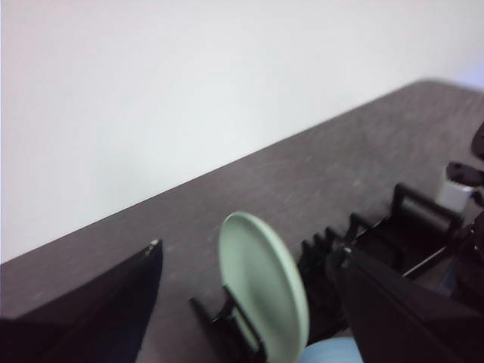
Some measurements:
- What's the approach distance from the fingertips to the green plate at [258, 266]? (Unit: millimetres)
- about 281 mm
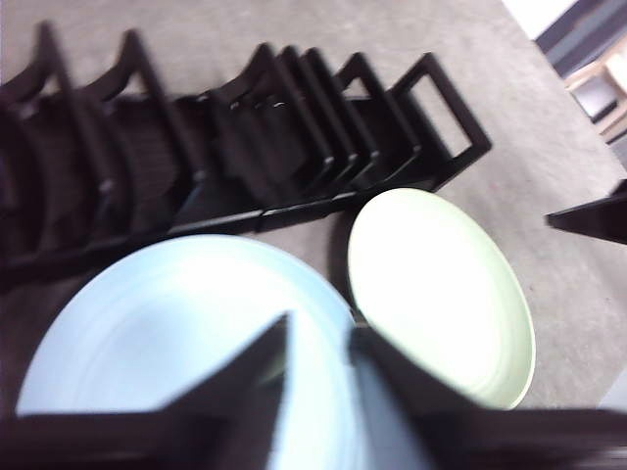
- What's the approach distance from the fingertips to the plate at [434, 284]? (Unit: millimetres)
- about 251 mm
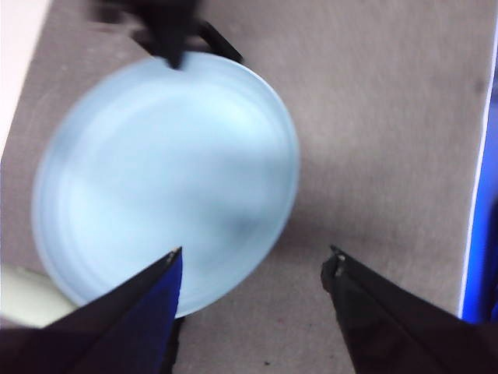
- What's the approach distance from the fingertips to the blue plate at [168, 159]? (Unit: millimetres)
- about 168 mm
